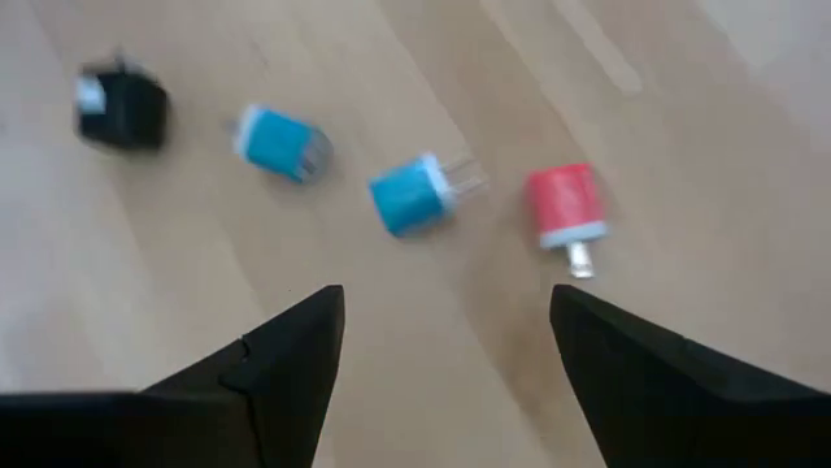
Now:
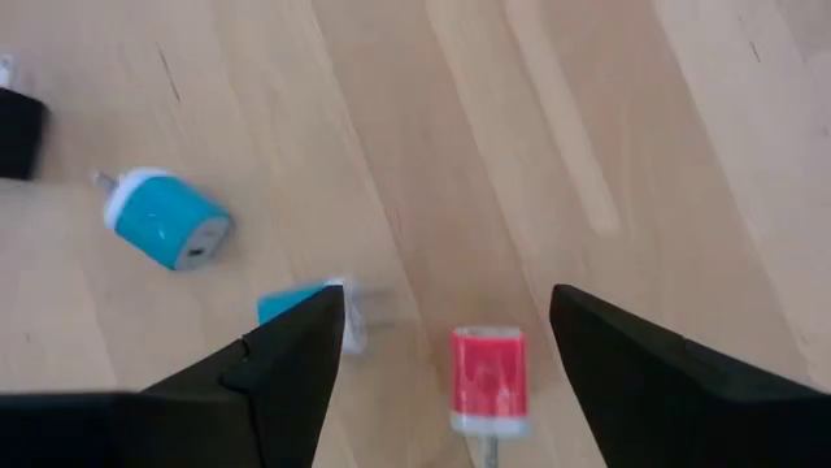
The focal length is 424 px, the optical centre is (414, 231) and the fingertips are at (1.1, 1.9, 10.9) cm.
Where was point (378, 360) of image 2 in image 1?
[466, 223]
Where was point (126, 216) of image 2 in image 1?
[253, 143]
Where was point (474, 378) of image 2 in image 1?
[552, 202]
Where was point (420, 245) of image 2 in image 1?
[481, 125]
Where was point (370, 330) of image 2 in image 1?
[457, 197]
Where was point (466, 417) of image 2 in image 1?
[551, 234]
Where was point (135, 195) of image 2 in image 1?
[258, 126]
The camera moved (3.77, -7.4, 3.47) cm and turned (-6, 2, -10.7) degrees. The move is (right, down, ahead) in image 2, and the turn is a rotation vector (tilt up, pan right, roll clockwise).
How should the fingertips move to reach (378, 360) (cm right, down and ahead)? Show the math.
Same point in image 1: (466, 223)
Lens distortion: small
With the camera's turn undone = (466, 223) rotated by (6, -2, 10.7) degrees = (456, 187)
Shift in y = 187 − 360 = -173 px
Pixels from centre = 187 − 231 = -44 px
Depth = (focal length × move down − pixels from centre × move ahead) ÷ shift = (424 × (-7.4) − (-44) × 3.47) ÷ (-173) = (-3137.6 − (-152.68)) ÷ (-173) = -2984.92 ÷ (-173) = 17.3 cm
Right of the camera = (x − centre x) × depth ÷ focal length = (378 − 414) × 17.3 ÷ 424 = -1.5 cm
Down from the camera = (y − centre y) × depth ÷ focal length = (360 − 231) × 17.3 ÷ 424 = 5.3 cm
From the fingertips = (right, down, depth) − fingertips = (-1.5, 5.3, 17.3) − (1.1, 1.9, 10.9) = (-2.6, 3.4, 6.4) cm
If I closed now, would that point be between the fingertips? no
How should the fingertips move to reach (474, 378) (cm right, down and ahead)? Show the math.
Same point in image 1: (552, 202)
Lens distortion: small
With the camera's turn undone = (552, 202) rotated by (6, -2, 10.7) degrees = (544, 183)
Shift in y = 183 − 378 = -195 px
Pixels from centre = 183 − 231 = -48 px
Depth = (focal length × move down − pixels from centre × move ahead) ÷ shift = (424 × (-7.4) − (-48) × 3.47) ÷ (-195) = (-3137.6 − (-166.56)) ÷ (-195) = -2971.04 ÷ (-195) = 15.2 cm
Right of the camera = (x − centre x) × depth ÷ focal length = (474 − 414) × 15.2 ÷ 424 = 2.2 cm
Down from the camera = (y − centre y) × depth ÷ focal length = (378 − 231) × 15.2 ÷ 424 = 5.3 cm
From the fingertips = (right, down, depth) − fingertips = (2.2, 5.3, 15.2) − (1.1, 1.9, 10.9) = (1.1, 3.4, 4.3) cm
If I closed now, would that point be between the fingertips? no
